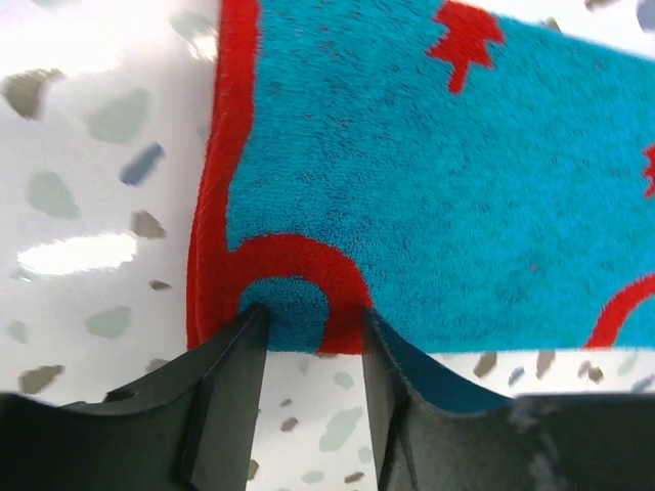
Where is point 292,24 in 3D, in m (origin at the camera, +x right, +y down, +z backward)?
(-0.013, -0.069, -0.121)

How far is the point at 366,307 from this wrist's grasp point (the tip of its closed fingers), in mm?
22

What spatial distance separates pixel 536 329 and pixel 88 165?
0.194 meters

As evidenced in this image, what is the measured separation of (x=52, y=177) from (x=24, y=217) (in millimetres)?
15

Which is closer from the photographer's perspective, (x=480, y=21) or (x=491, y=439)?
(x=491, y=439)

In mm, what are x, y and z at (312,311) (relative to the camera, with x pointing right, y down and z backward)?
(-8, 24, -152)

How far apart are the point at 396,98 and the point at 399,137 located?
0.043ft

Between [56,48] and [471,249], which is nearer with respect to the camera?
[56,48]

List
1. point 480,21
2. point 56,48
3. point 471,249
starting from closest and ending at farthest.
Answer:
1. point 56,48
2. point 480,21
3. point 471,249

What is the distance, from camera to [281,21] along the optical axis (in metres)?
0.120

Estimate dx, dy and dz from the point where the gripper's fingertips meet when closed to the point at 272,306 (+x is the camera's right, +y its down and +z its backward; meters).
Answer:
(-0.014, -0.003, 0.001)

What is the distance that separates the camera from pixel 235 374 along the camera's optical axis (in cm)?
9.9

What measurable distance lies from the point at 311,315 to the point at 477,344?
8.0cm

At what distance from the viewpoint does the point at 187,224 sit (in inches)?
5.34

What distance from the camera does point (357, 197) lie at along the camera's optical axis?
142mm

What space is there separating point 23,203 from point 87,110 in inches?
1.35

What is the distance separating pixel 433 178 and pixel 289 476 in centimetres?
15.1

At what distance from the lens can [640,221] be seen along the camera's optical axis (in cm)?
18.4

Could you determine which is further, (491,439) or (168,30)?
(168,30)

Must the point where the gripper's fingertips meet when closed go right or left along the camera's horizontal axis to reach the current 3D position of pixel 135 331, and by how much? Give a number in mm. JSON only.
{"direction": "left", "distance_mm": 63}

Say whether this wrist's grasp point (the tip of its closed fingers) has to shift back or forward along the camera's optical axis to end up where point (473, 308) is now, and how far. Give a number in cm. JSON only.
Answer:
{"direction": "forward", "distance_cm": 2.3}

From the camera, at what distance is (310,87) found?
0.127 metres

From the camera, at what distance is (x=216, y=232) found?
0.134 meters

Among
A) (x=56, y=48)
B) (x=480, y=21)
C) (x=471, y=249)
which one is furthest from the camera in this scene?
(x=471, y=249)

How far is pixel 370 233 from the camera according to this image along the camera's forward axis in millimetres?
148

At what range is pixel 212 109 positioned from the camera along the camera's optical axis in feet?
0.414

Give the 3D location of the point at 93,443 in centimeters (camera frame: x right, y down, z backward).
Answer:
(-2.8, 2.2, -4.5)
